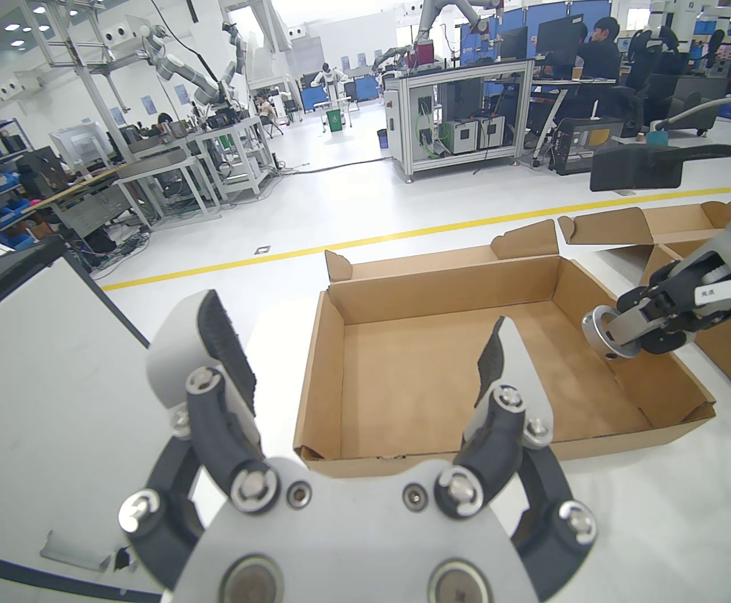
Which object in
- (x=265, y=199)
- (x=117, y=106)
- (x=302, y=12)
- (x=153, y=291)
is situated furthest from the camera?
(x=302, y=12)

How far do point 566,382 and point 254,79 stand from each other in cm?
694.9

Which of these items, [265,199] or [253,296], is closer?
[253,296]

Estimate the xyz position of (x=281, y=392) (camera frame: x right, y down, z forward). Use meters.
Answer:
(-0.094, 0.110, 0.344)

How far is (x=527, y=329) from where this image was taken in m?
0.338

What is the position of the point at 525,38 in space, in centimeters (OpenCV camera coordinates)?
(169.5, -266.5, 247.3)

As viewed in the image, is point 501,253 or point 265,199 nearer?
point 501,253

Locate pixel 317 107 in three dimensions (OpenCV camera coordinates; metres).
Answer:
(-0.837, -4.276, 5.734)

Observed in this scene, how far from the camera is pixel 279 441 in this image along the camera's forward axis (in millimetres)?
295

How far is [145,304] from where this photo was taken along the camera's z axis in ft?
6.620

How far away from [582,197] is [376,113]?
452.6cm

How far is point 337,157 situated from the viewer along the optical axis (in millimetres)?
3973

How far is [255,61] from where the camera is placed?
16.378 feet

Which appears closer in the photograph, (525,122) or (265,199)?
(525,122)

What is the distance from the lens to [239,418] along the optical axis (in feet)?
0.251

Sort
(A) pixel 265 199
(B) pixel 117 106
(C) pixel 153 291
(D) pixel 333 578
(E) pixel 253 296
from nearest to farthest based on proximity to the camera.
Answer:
1. (D) pixel 333 578
2. (E) pixel 253 296
3. (C) pixel 153 291
4. (A) pixel 265 199
5. (B) pixel 117 106

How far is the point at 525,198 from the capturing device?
2179 millimetres

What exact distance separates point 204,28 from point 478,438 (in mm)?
5943

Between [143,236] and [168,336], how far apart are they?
399.6 cm

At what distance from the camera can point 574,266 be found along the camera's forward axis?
318mm

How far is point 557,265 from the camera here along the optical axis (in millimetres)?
346

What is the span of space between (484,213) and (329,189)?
1.758 metres

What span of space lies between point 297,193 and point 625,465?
347.0 cm
